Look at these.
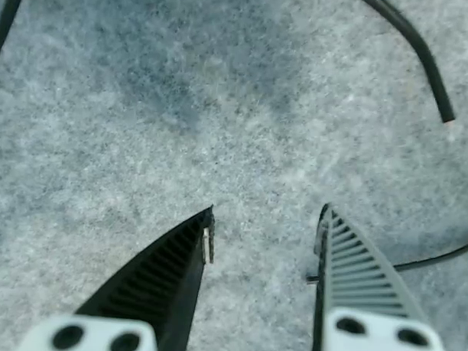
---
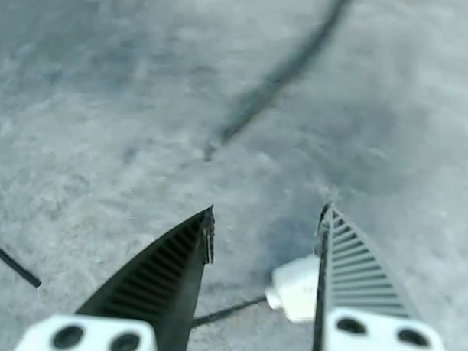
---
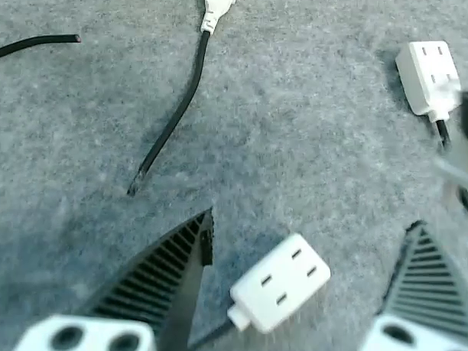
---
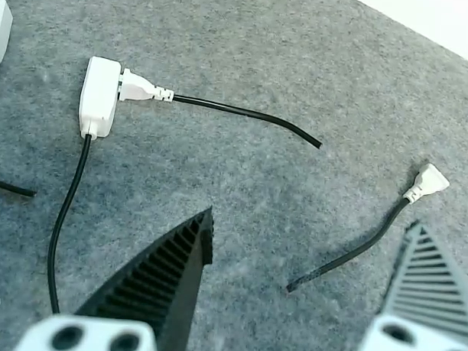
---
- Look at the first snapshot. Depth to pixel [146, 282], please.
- Around 9.4 cm.
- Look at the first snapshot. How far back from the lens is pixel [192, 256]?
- Around 10.9 cm.
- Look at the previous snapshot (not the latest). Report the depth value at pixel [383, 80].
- Around 19.7 cm.
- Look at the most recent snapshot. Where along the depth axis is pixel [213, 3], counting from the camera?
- Around 39.6 cm.
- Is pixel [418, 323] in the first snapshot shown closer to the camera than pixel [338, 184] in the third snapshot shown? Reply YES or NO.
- YES.
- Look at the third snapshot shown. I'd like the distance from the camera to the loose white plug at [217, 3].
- Around 23.3 cm.
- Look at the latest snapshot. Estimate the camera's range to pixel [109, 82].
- Around 29.3 cm.
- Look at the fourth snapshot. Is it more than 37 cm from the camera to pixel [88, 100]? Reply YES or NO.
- NO.
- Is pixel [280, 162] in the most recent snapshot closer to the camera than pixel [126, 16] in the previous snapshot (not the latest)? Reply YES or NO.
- NO.
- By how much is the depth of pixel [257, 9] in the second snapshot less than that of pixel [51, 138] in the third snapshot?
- 3.8 cm.
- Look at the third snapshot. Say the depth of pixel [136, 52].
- Around 22.6 cm.
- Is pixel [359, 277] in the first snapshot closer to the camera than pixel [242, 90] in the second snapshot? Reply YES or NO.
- YES.
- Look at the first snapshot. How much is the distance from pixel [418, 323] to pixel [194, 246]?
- Around 6.5 cm.
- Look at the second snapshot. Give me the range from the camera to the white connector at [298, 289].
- Around 19.0 cm.
